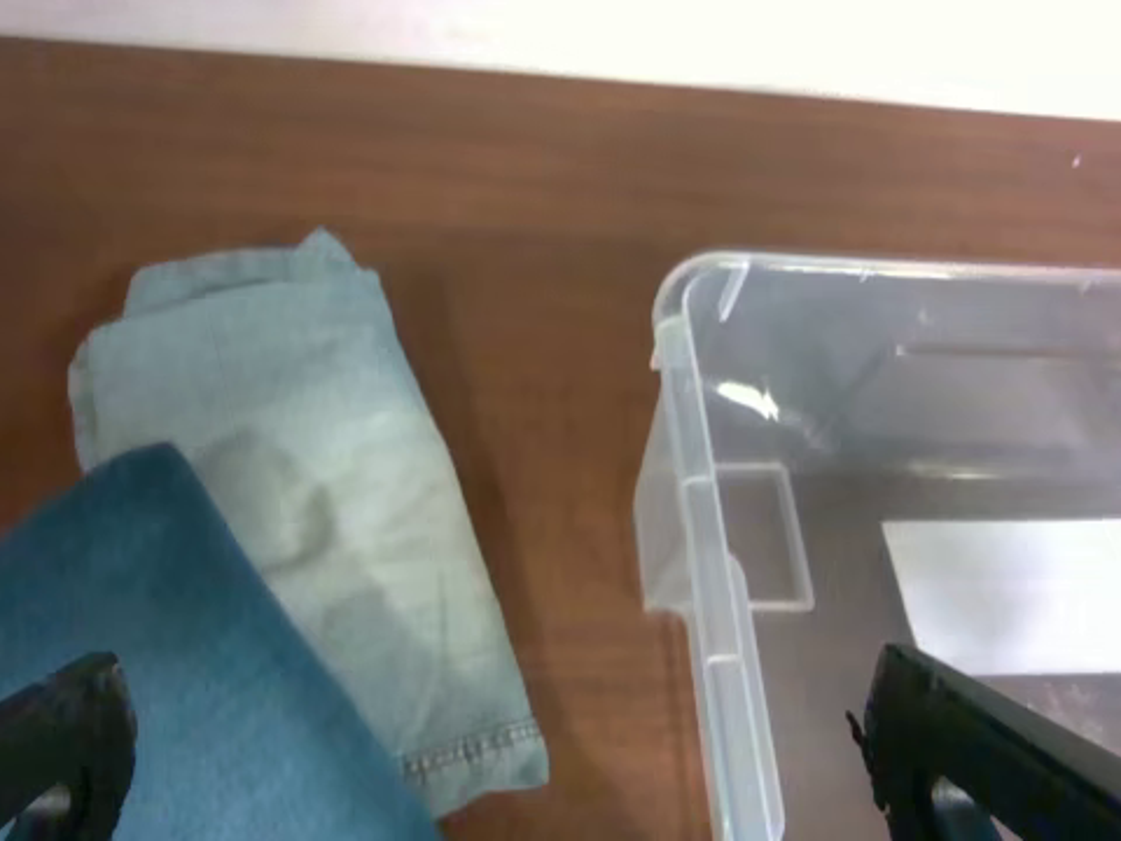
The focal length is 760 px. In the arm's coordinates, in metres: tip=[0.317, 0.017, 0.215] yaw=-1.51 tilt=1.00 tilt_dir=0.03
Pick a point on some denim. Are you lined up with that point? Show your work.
Denim: pixel (117, 575)
Spot straight below the gripper: (473, 817)
Offset right in the picture ~ -0.113 m
Offset up in the picture ~ 0.059 m
Picture right, in the arm's axes = (cos(yaw), sin(yaw)) = (cos(-1.51), sin(-1.51)) = (0.061, -0.998)
Picture up, in the arm's axes = (-sin(yaw), cos(yaw)) = (0.998, 0.061)
Move = offset right * picture right + offset up * picture up = -0.113 * (0.061, -0.998) + 0.059 * (0.998, 0.061) = (0.052, 0.116) m
Goal = tip + move = (0.317, 0.017) + (0.052, 0.116) = (0.369, 0.133) m
Length of the move = sqrt(0.052**2 + 0.116**2) = 0.127 m
Lined up (within 0.02 m)? 0.127 >= 0.02, so no
